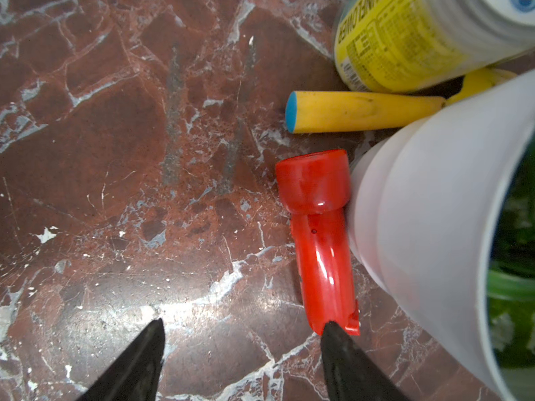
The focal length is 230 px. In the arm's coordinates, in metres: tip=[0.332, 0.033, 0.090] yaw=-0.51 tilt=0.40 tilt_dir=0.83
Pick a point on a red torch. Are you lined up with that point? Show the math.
Red torch: at (319, 242)
Spot straight below the gripper: (231, 262)
Offset right in the picture ≈ 0.054 m
Offset up in the picture ≈ 0.022 m
Picture right, in the arm's axes = (cos(yaw), sin(yaw)) = (cos(-0.51), sin(-0.51)) = (0.873, -0.488)
Picture up, in the arm's axes = (-sin(yaw), cos(yaw)) = (0.488, 0.873)
Move = offset right · picture right + offset up · picture up = 0.054 · (0.873, -0.488) + 0.022 · (0.488, 0.873) = (0.058, -0.007) m
Goal = tip + move = (0.332, 0.033) + (0.058, -0.007) = (0.390, 0.026) m
Distance to move = √(0.058² + (-0.007)²) = 0.058 m
Lined up (within 0.02 m)? 0.058 ≥ 0.02, so no
